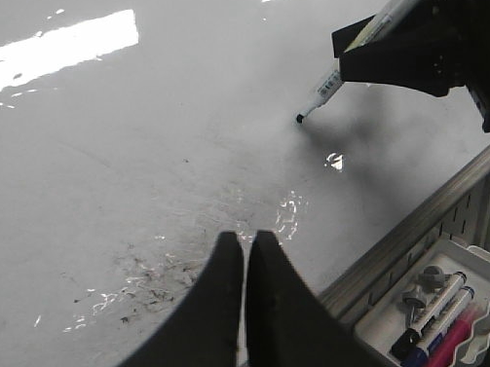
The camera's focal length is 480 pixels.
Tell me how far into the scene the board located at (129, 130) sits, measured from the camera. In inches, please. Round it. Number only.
12
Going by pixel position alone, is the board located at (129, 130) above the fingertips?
yes
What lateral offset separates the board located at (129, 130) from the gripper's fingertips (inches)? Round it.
3 left
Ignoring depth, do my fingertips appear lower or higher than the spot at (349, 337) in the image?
higher
